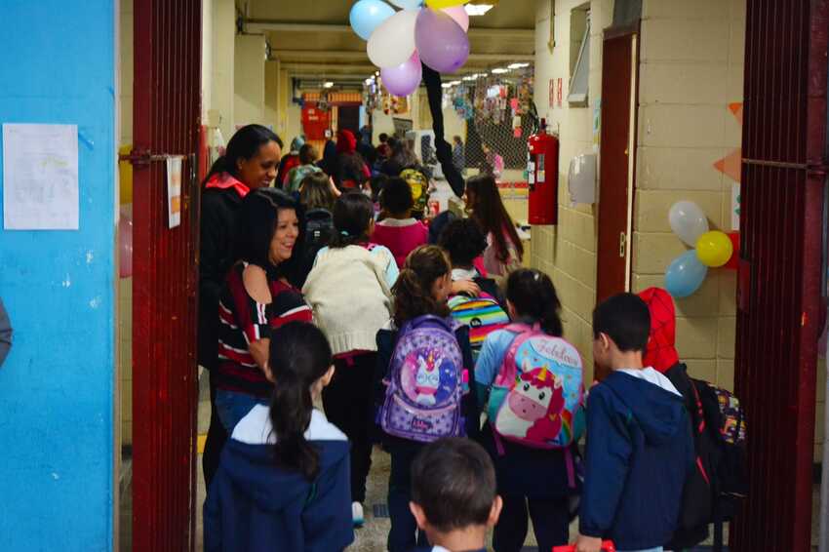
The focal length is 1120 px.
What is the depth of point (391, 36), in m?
6.496
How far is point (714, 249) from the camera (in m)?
6.035
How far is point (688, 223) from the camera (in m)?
6.172
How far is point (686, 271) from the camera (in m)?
6.148
